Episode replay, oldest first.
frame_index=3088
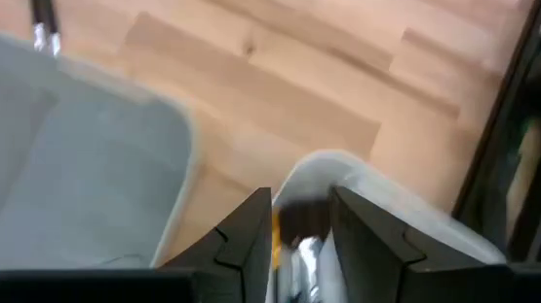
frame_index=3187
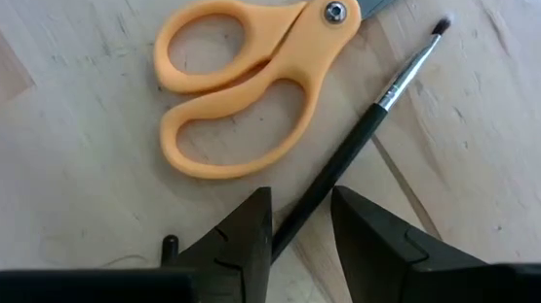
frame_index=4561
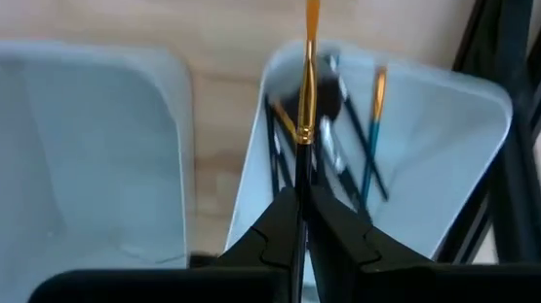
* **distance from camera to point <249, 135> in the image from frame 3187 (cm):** 10.8
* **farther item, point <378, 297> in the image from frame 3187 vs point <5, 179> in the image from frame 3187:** point <5, 179> in the image from frame 3187
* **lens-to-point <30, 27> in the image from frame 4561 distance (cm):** 22.5
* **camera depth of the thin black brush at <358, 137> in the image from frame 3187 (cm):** 10.5
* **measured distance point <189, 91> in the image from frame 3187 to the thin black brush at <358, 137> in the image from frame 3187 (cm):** 5.8
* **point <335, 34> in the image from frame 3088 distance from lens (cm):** 26.4
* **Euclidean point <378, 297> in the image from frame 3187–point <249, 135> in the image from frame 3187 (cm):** 6.2
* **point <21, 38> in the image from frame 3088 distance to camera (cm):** 25.3
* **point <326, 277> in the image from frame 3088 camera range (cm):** 24.3
